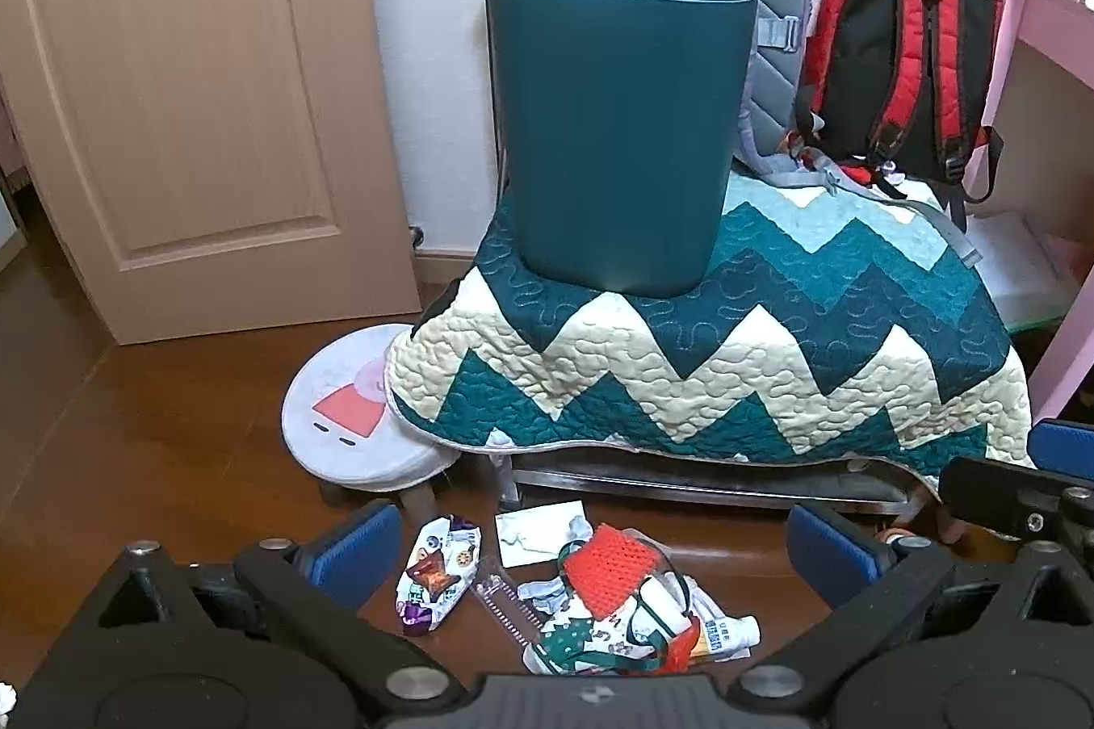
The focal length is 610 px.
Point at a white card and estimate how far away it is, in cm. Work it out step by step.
Pixel: (540, 531)
Edge pixels: (499, 540), (569, 529)
Size in pixels = sqrt((569 - 499)^2 + (540 - 529)^2) = 71 px
Physical size ≈ 9.9 cm
Depth = focal length * physical size / size in pixels = 610 * 9.9 / 71 = 85.1 cm
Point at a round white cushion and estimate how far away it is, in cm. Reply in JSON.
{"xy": [345, 412], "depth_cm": 75.1}
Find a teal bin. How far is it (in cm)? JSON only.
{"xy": [619, 130], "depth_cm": 46.1}
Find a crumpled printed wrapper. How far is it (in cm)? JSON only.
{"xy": [439, 574], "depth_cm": 74.6}
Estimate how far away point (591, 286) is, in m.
0.591
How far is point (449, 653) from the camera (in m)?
0.693
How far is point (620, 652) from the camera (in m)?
0.603
